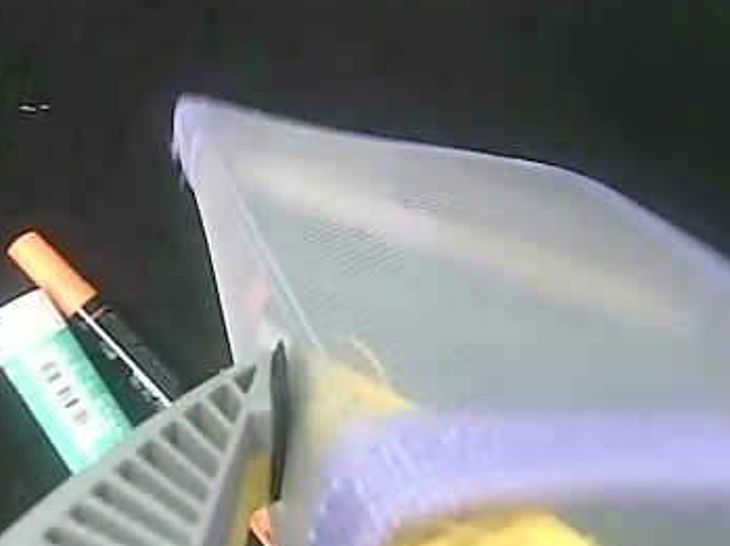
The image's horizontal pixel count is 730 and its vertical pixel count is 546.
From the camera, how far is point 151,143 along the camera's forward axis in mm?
282

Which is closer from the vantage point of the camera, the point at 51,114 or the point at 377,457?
the point at 377,457

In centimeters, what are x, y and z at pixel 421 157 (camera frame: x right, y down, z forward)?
(1.7, -3.4, 27.7)

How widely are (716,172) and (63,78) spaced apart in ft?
0.69

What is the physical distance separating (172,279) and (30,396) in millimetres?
50

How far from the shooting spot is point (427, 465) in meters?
0.10

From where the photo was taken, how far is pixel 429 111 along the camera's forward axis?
29.9 centimetres

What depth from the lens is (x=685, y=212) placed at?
31.2cm

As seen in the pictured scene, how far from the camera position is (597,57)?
311mm

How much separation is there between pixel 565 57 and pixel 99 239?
0.520 ft

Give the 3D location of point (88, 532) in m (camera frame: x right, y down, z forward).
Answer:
(-0.027, 0.025, 0.094)

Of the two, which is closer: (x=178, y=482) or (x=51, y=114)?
(x=178, y=482)

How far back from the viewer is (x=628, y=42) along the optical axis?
314 mm

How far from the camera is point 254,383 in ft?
0.43

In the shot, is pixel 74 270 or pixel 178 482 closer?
pixel 178 482

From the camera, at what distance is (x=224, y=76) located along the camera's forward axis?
0.29m

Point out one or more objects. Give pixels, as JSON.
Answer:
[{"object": "pouch", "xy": [572, 327]}]
